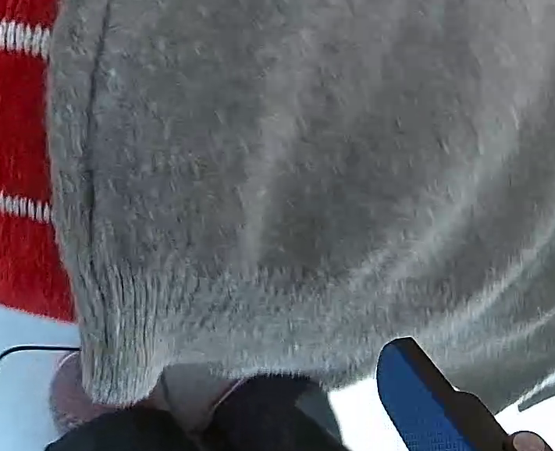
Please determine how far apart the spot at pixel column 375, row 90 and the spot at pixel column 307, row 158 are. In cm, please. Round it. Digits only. 2
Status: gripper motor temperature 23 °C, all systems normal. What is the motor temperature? 23 °C
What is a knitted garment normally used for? It is worn to keep the body warm.
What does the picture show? A close-up of a grey knitted garment beside a red knit with pale stripes, with dark and blue objects along the bottom edge.
